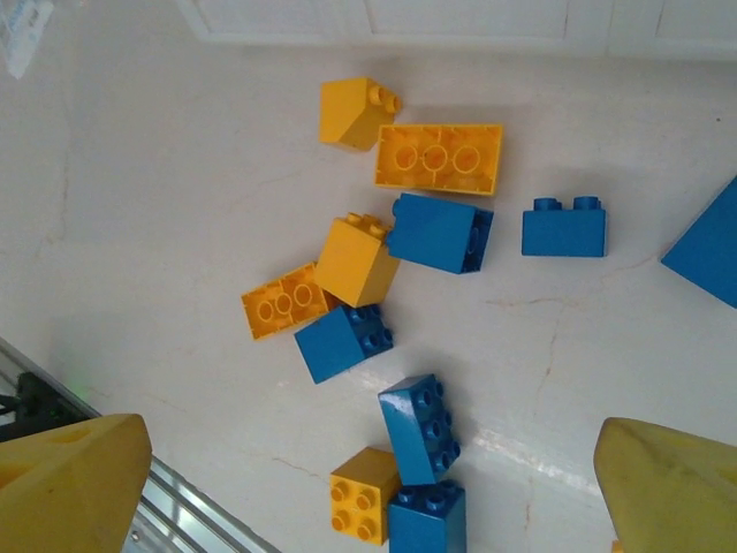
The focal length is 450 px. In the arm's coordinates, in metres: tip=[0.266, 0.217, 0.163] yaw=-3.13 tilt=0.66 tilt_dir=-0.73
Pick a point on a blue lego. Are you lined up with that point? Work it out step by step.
Blue lego: at (556, 230)
Spot straight below the gripper: (522, 333)
Offset right in the picture ~ 0.020 m
Offset up in the picture ~ 0.049 m
Picture right, in the arm's axes = (cos(yaw), sin(yaw)) = (cos(-3.13), sin(-3.13)) = (-1.000, -0.012)
Picture up, in the arm's axes = (-sin(yaw), cos(yaw)) = (0.012, -1.000)
Move = offset right * picture right + offset up * picture up = 0.020 * (-1.000, -0.012) + 0.049 * (0.012, -1.000) = (-0.019, -0.049) m
Target = tip + move = (0.266, 0.217) + (-0.019, -0.049) = (0.247, 0.168) m
Length of the move = sqrt((-0.019)**2 + (-0.049)**2) = 0.053 m
Lined up (within 0.02 m)? 0.053 >= 0.02, so no
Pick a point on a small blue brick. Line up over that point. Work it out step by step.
Small blue brick: at (426, 513)
Spot straight below the gripper: (522, 333)
Offset right in the picture ~ -0.038 m
Offset up in the picture ~ -0.089 m
Picture right, in the arm's axes = (cos(yaw), sin(yaw)) = (cos(-3.13), sin(-3.13)) = (-1.000, -0.012)
Picture up, in the arm's axes = (-sin(yaw), cos(yaw)) = (0.012, -1.000)
Move = offset right * picture right + offset up * picture up = -0.038 * (-1.000, -0.012) + (-0.089) * (0.012, -1.000) = (0.037, 0.089) m
Target = tip + move = (0.266, 0.217) + (0.037, 0.089) = (0.303, 0.306) m
Length of the move = sqrt(0.037**2 + 0.089**2) = 0.096 m
Lined up before the move (within 0.02 m)? 0.096 >= 0.02, so no
